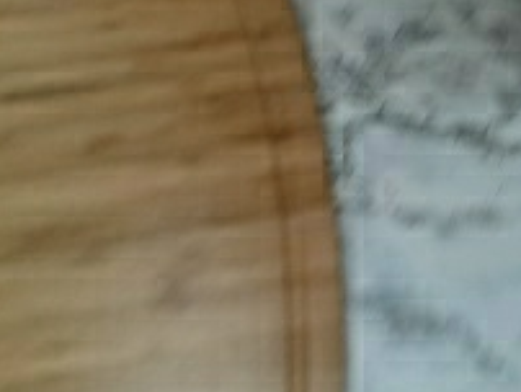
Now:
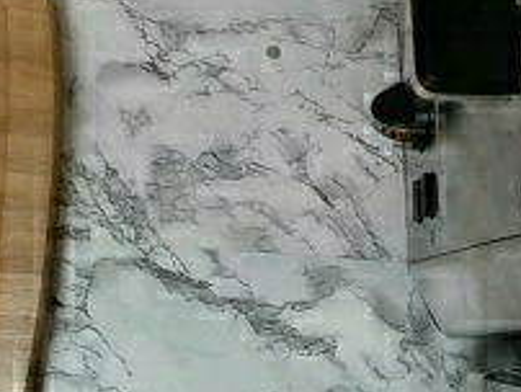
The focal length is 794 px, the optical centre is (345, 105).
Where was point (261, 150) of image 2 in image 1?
[440, 16]
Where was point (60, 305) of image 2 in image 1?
[334, 163]
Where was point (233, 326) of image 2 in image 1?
[456, 145]
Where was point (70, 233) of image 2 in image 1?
[325, 109]
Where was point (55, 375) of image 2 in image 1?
[342, 204]
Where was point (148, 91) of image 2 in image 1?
out of view
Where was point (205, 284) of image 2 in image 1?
[428, 122]
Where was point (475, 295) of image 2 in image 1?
out of view
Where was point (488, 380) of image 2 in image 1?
out of view
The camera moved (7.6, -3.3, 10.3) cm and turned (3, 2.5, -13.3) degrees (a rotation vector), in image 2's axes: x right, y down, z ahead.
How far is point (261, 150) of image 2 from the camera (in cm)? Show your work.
Match in image 1: (440, 16)
Lens distortion: small
Corrected for the turn = (440, 16) rotated by (-3, -2.5, 13.3) degrees = (418, 78)
Disparity in x = 418 − 261 = 157 px
Pixels from centre = 418 − 345 = 73 px
Depth = (focal length × move right − pixels from centre × move ahead) / disparity = (794 × 7.6 − 73 × 10.3) / 157 = (6034.4 − 751.9) / 157 = 5282.5 / 157 = 33.6 cm
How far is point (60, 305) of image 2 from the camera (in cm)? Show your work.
Match in image 1: (334, 163)
Lens distortion: small
Corrected for the turn = (334, 163) rotated by (-3, -2.5, 13.3) degrees = (281, 197)
Disparity in x = 281 − 60 = 221 px
Pixels from centre = 281 − 345 = -64 px
Depth = (focal length × move right − pixels from centre × move ahead) / disparity = (794 × 7.6 − (-64) × 10.3) / 221 = (6034.4 − (-659.2)) / 221 = 6693.6 / 221 = 30.3 cm
